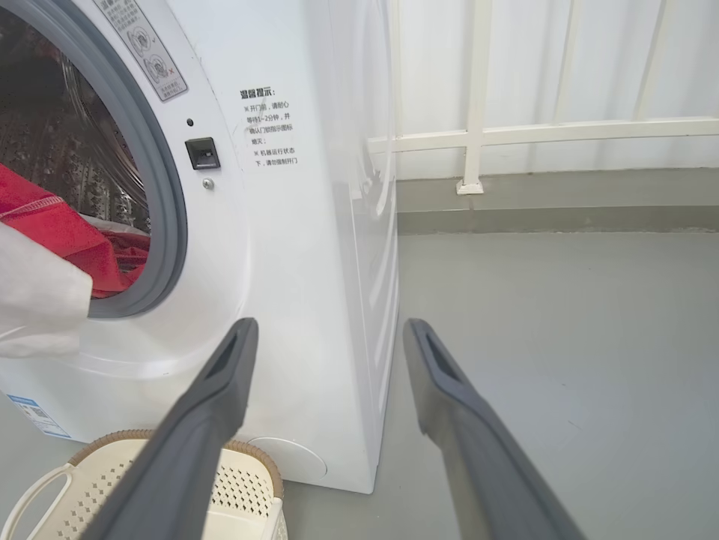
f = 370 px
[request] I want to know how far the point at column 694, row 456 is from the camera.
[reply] 47.5 cm
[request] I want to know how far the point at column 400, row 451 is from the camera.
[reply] 50.9 cm
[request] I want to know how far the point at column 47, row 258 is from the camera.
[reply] 22.0 cm
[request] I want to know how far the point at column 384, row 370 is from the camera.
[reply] 51.5 cm
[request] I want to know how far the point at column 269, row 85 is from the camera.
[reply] 19.8 cm
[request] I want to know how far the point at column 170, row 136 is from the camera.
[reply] 24.3 cm
